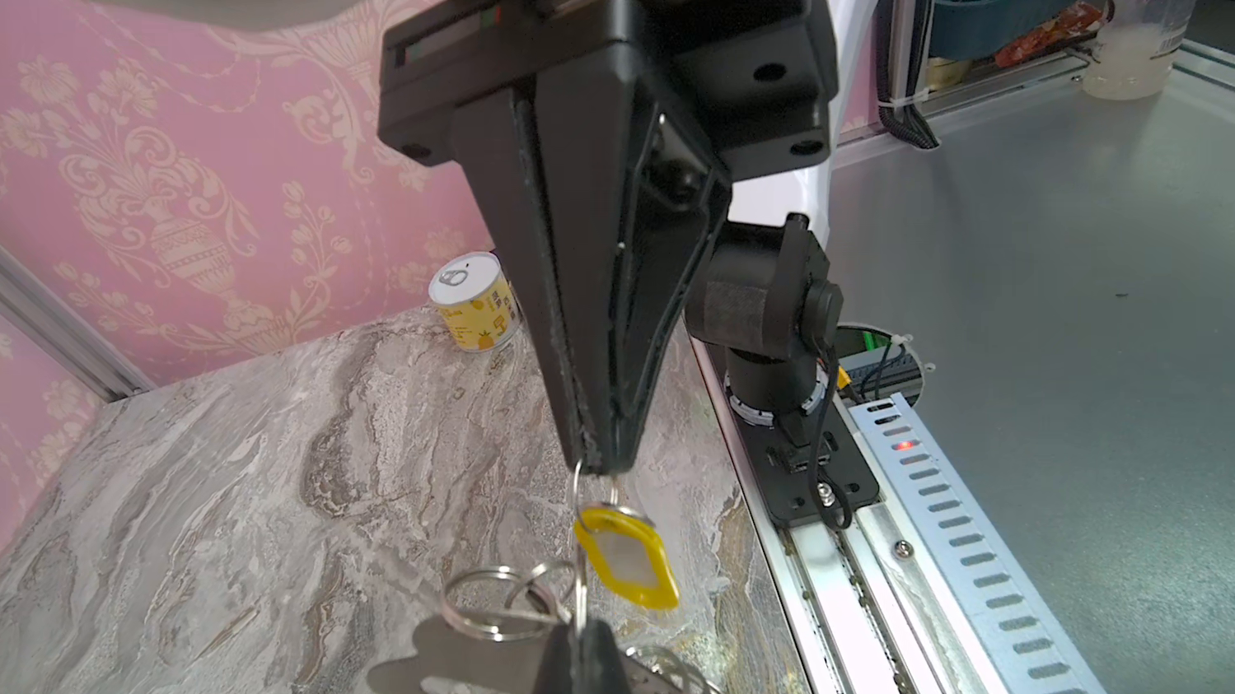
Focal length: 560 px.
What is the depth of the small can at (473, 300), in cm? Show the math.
Physical size ≈ 9.4 cm
Edge pixels: (455, 259), (494, 347)
Size in the image = √((494 - 455)² + (347 - 259)²) = 96 px
Distance = focal length × physical size / size in the image = 560 × 9.4 / 96 = 54.8 cm
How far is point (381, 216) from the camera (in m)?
0.657
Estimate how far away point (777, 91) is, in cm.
12.7
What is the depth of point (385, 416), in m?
0.538
